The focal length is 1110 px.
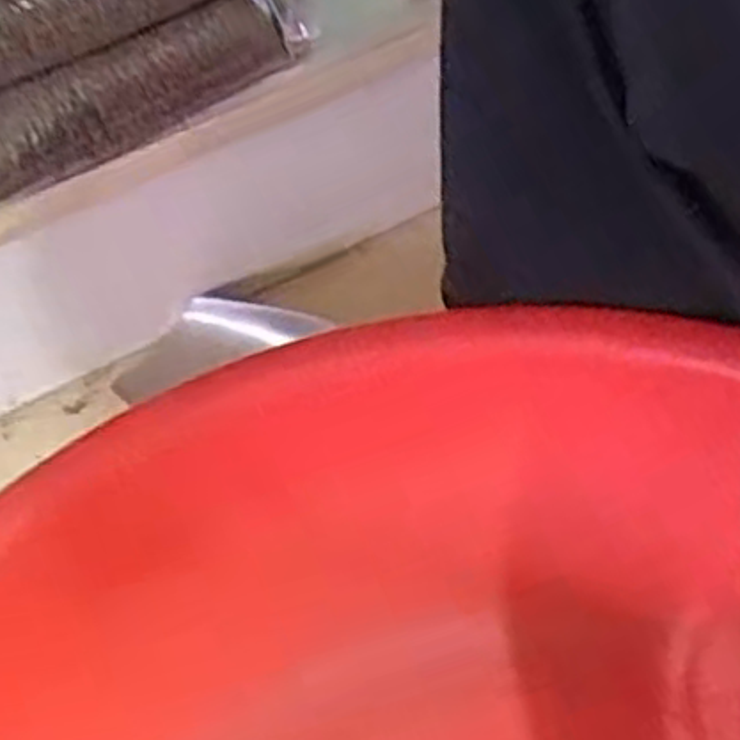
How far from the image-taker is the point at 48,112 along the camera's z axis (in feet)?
1.937

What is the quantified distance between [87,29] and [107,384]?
220 mm

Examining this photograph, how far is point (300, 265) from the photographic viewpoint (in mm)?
756

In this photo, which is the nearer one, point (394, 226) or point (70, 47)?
point (70, 47)

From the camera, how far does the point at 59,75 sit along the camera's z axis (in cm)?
59.3

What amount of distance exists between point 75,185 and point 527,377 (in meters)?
0.288

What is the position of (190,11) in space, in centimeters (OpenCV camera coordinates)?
(-9.8, -19.7, 61.2)

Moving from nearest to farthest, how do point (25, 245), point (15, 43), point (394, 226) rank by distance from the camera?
point (15, 43)
point (25, 245)
point (394, 226)

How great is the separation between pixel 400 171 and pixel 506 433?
0.289 meters

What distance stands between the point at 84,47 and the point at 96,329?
18.0 cm

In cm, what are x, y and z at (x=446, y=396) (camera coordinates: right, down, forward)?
(3.3, 1.2, 47.7)

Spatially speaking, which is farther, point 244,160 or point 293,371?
point 244,160

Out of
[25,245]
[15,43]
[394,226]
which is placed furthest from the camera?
[394,226]

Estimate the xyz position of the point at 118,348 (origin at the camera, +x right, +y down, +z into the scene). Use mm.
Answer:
(-162, -14, 715)

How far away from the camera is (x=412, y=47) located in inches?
26.31

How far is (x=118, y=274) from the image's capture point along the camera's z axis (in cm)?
68.2

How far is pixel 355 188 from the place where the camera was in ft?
2.413

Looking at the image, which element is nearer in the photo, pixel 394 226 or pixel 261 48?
pixel 261 48

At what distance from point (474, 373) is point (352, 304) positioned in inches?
12.82

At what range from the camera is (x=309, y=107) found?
67.3 cm

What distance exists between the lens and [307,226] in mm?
737

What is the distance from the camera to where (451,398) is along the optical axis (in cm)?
47.8

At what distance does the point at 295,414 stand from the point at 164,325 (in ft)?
0.948
